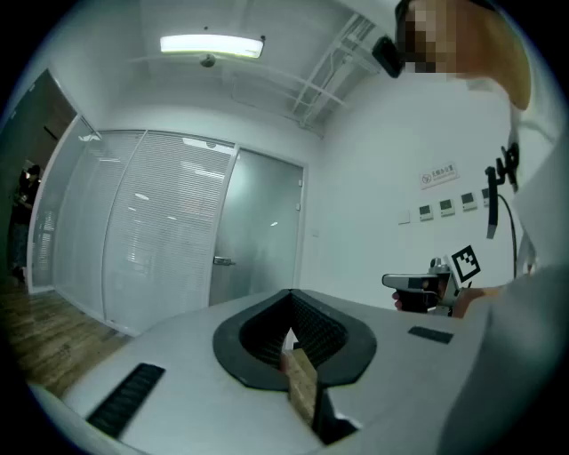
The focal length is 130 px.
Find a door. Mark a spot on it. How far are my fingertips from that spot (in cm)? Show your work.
Where the fingertips would meet: pixel (294, 287), depth ≈ 11.0 cm
Door: pixel (258, 231), depth ≈ 135.3 cm
Ahead = object depth - fingertip depth = 135.3 - 11.0 = 124.3 cm
Right of the fingertips ≈ -28.5 cm
Down from the fingertips ≈ 0.3 cm
Straight-line distance = √(ahead² + right² + down²) = √(124.3² + (-28.5)² + 0.3²) = 127.5 cm
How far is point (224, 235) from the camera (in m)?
1.23
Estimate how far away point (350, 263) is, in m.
1.08
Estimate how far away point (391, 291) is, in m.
0.71
